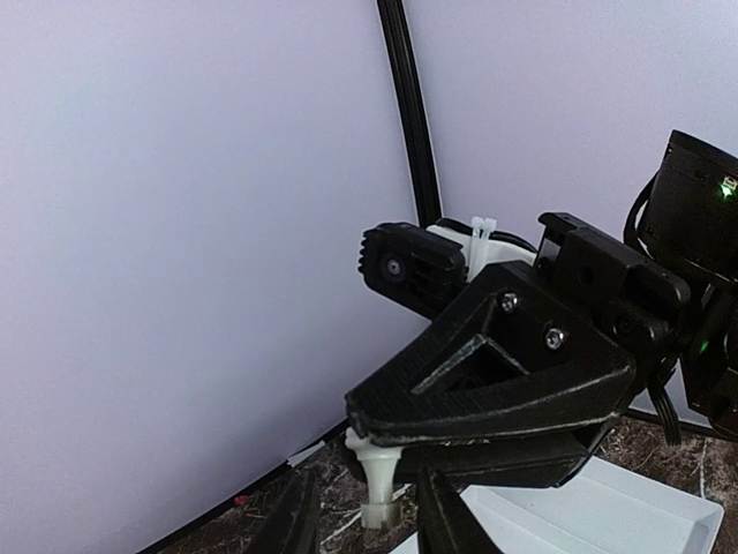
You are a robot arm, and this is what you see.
### What's the spatial distance between the surface at (577, 229) and the surface at (572, 195) in cm?
42.7cm

### Say the depth of the surface at (659, 231). I need it in cm.
14.6cm

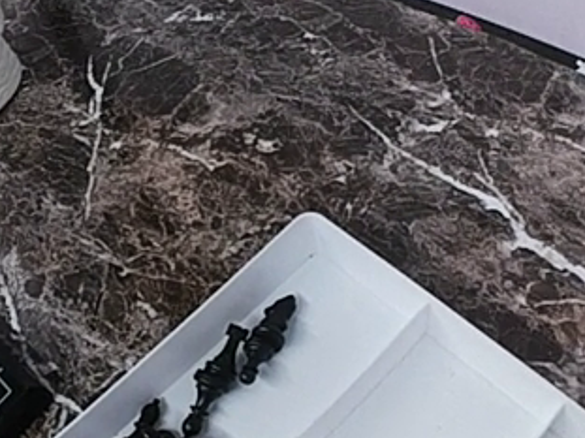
### What's the spatial distance between the surface at (32, 66) and the surface at (345, 141) in cm?
28.8cm

### Say the depth of the surface at (499, 282). I need it in cm.
33.3cm

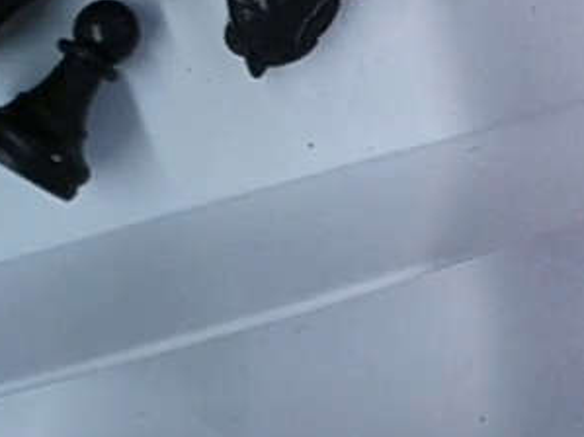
### What's the spatial distance between the surface at (34, 16) and the surface at (22, 2) in cm?
0.6cm

### Say the depth of the surface at (14, 428). I need it in cm.
9.5cm

